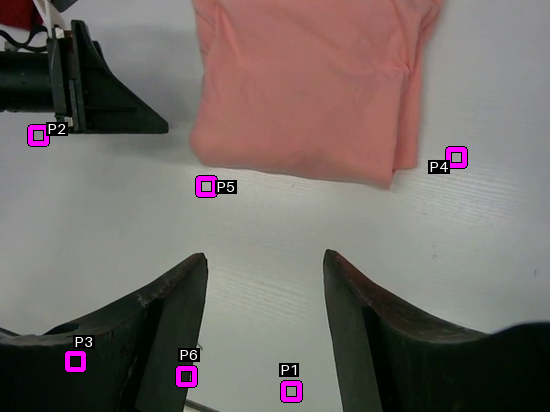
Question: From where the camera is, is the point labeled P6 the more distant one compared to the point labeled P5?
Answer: No.

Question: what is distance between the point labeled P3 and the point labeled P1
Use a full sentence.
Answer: The distance of the point labeled P3 from the point labeled P1 is about 40.4 cm.

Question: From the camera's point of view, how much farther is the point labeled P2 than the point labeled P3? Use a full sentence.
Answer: Along the optical axis, the point labeled P2 is offset behind the point labeled P3 by 46.9 cm.

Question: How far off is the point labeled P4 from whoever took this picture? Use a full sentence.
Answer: Measured from the camera, the point labeled P4 is 35.8 cm away.

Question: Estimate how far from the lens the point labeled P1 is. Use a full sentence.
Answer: From the lens, the point labeled P1 is about 40.7 cm away.

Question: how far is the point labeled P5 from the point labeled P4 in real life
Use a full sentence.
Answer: The distance of the point labeled P4 from the point labeled P5 is about 27.8 cm.

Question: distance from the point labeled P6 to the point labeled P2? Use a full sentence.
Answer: The estimated distance from the point labeled P2 to the point labeled P6 is 53.7 cm.

